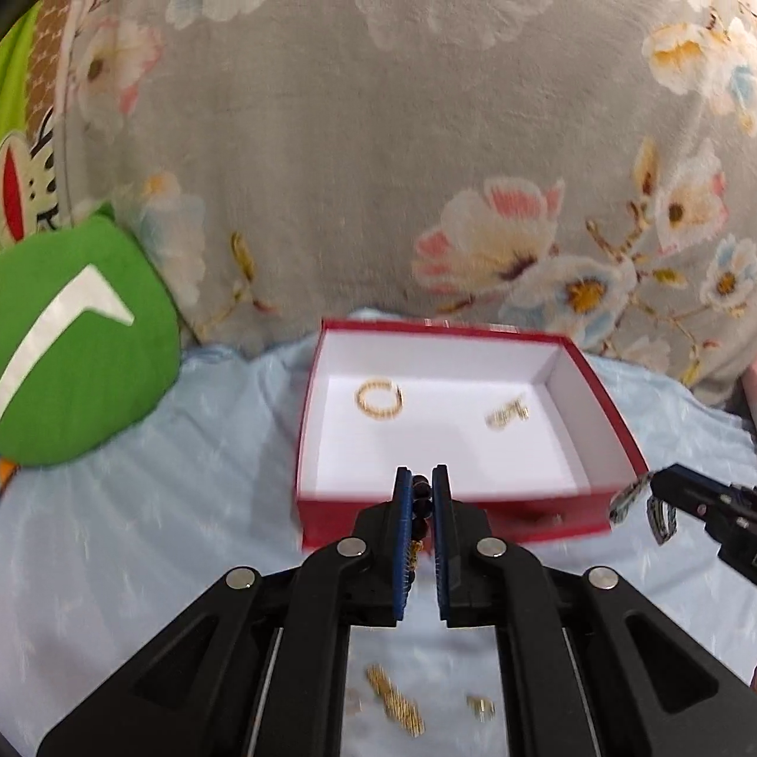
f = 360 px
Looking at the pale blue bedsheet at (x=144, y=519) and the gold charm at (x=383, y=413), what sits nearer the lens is the pale blue bedsheet.
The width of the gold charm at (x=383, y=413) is 59 millimeters.
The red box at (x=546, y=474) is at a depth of 397 millimeters.
